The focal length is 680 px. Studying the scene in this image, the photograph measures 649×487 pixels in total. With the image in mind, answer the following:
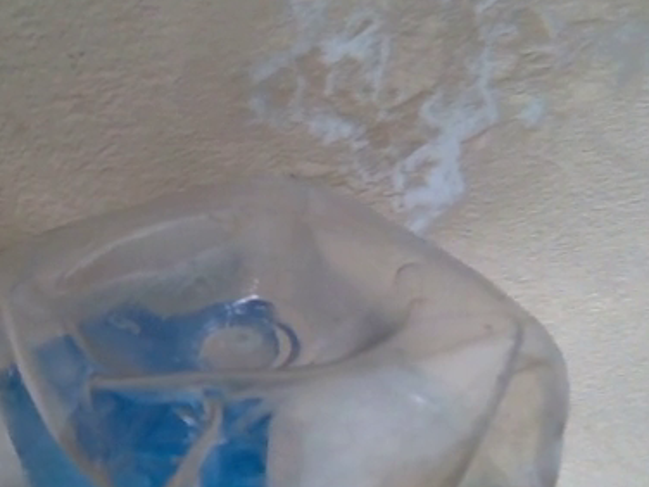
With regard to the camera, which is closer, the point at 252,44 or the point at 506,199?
the point at 252,44

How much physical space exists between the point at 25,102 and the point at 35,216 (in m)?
0.016

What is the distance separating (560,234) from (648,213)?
0.061 feet

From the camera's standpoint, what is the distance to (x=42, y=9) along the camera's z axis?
0.251 feet

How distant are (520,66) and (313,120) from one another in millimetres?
33

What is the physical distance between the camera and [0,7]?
75mm

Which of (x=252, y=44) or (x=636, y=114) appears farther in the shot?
(x=636, y=114)

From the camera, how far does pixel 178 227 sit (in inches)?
3.77

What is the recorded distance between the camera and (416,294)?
11.5 centimetres

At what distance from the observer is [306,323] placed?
10.7cm

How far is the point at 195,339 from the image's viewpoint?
10.0 centimetres

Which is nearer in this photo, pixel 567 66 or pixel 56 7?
pixel 56 7

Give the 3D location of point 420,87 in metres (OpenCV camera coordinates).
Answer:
(0.013, -0.022, 0.100)

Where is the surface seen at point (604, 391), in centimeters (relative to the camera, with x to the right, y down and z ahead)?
(6.1, 3.3, 15.4)

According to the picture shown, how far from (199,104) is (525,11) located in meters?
0.048

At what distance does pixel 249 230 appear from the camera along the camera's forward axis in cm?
10.0

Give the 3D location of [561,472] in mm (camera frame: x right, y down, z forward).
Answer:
(56, 54, 165)

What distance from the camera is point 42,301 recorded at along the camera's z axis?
9.0 cm

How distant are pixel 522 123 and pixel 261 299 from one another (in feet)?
0.161

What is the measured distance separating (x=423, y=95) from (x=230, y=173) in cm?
3.0

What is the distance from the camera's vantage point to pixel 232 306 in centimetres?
10.3
